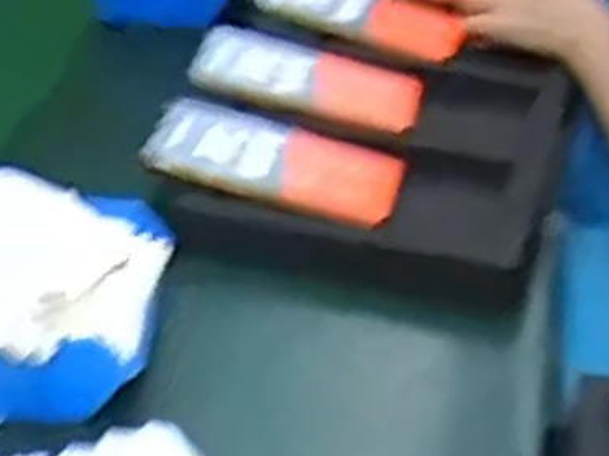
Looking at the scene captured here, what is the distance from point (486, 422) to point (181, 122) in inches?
12.09

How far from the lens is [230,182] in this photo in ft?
2.583

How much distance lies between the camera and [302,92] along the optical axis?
2.960ft

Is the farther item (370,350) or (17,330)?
(370,350)

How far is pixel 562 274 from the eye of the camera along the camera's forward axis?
3.124ft

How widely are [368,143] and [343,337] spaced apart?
0.199 metres

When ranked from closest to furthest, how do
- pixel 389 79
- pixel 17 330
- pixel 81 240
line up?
pixel 17 330
pixel 81 240
pixel 389 79

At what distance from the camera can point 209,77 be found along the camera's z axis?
2.888 ft

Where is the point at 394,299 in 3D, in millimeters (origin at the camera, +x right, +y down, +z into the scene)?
(54, 43, 746)

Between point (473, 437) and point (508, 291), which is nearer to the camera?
point (473, 437)

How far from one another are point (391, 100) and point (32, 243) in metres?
0.322

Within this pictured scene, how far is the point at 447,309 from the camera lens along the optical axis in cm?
74.3

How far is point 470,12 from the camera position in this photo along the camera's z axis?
0.999m

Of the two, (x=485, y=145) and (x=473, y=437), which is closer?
(x=473, y=437)

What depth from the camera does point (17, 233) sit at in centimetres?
68.3

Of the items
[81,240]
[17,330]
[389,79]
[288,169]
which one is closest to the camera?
[17,330]

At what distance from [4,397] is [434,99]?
0.397 meters

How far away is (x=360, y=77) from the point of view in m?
0.923

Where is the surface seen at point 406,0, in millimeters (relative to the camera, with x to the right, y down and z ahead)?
(86, -192, 1055)

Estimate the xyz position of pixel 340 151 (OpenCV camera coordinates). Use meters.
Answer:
(0.024, -0.051, 0.836)

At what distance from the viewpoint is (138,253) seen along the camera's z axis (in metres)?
0.689

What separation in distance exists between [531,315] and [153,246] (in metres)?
0.217

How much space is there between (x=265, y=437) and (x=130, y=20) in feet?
1.674
